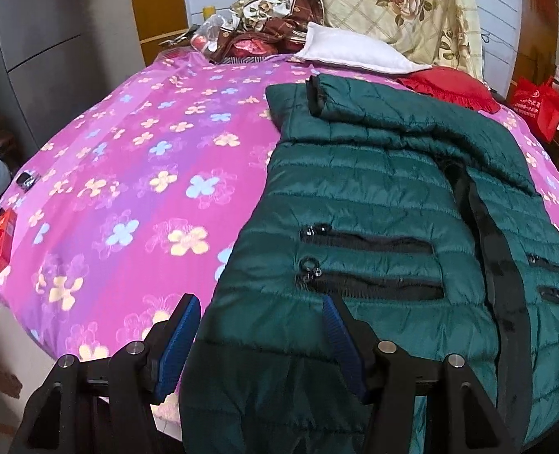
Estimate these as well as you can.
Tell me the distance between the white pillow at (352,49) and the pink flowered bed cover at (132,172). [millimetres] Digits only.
712

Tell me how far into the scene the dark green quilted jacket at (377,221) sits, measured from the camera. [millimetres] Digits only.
201

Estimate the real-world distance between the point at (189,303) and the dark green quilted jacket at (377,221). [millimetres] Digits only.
162

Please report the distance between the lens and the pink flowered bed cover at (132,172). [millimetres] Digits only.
303

